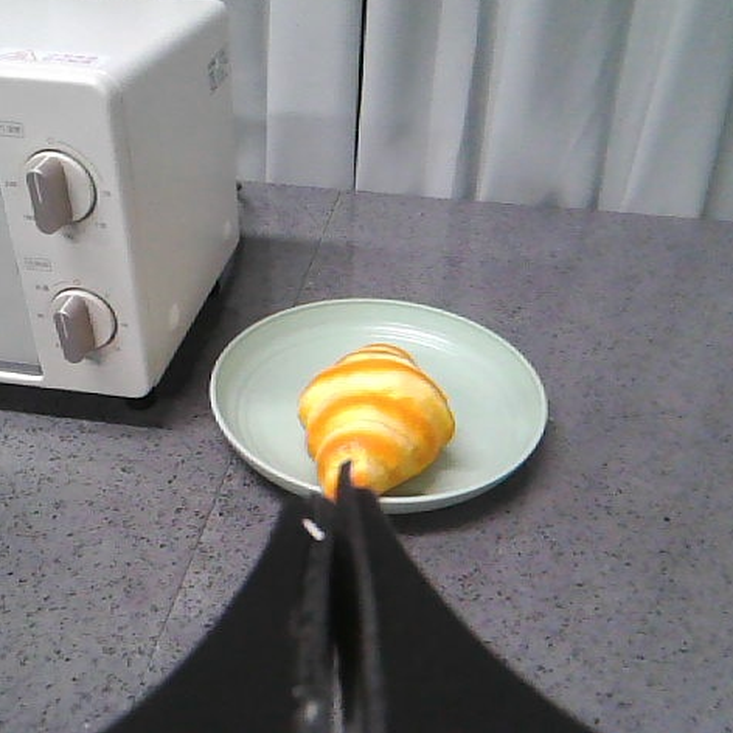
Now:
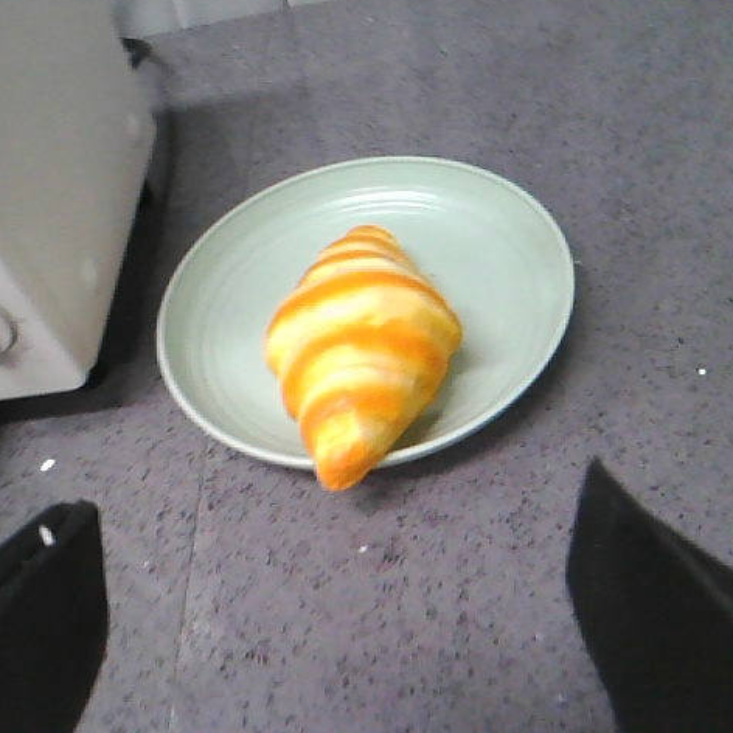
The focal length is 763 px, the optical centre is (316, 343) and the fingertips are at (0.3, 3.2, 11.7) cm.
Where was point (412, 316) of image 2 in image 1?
[422, 400]
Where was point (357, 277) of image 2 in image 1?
[386, 363]
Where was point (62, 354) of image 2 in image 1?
[141, 363]
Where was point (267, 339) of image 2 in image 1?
[304, 394]
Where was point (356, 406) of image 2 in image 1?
[367, 447]
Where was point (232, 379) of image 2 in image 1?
[258, 427]
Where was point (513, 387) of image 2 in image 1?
[484, 480]
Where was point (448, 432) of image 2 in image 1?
[426, 503]
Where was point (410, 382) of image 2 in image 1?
[409, 447]
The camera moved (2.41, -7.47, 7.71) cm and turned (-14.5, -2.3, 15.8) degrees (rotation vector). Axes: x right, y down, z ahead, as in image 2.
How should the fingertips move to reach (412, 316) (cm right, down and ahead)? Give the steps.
Same point in image 1: (422, 400)
Lens distortion: small
Without the rotation = (422, 400) rotated by (14.5, 2.3, -15.8) degrees = (440, 171)
Parallax in y = 171 - 316 = -145 px
Pixels from centre = 171 - 343 = -172 px
Depth = (focal length * move down - pixels from centre * move ahead) / parallax = (763 * (-7.47) - (-172) * 7.71) / (-145) = (-5699.61 - (-1326.12)) / (-145) = -4373.49 / (-145) = 30.2 cm
Right of the camera = (x - centre x) * depth / focal length = (412 - 316) * 30.2 / 763 = 3.8 cm
Down from the camera = (y - centre y) * depth / focal length = (316 - 343) * 30.2 / 763 = -1.1 cm
Offset = (right, down, depth) - fingertips = (3.8, -1.1, 30.2) - (0.3, 3.2, 11.7) = (3.5, -4.3, 18.5) cm
Between the fingers? no
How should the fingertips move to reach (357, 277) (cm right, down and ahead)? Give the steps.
Same point in image 1: (386, 363)
Lens distortion: small
Without the rotation = (386, 363) rotated by (14.5, 2.3, -15.8) degrees = (395, 144)
Parallax in y = 144 - 277 = -133 px
Pixels from centre = 144 - 343 = -199 px
Depth = (focal length * move down - pixels from centre * move ahead) / parallax = (763 * (-7.47) - (-199) * 7.71) / (-133) = (-5699.61 - (-1534.29)) / (-133) = -4165.32 / (-133) = 31.3 cm
Right of the camera = (x - centre x) * depth / focal length = (357 - 316) * 31.3 / 763 = 1.7 cm
Down from the camera = (y - centre y) * depth / focal length = (277 - 343) * 31.3 / 763 = -2.7 cm
Offset = (right, down, depth) - fingertips = (1.7, -2.7, 31.3) - (0.3, 3.2, 11.7) = (1.4, -5.9, 19.6) cm
Between the fingers? no
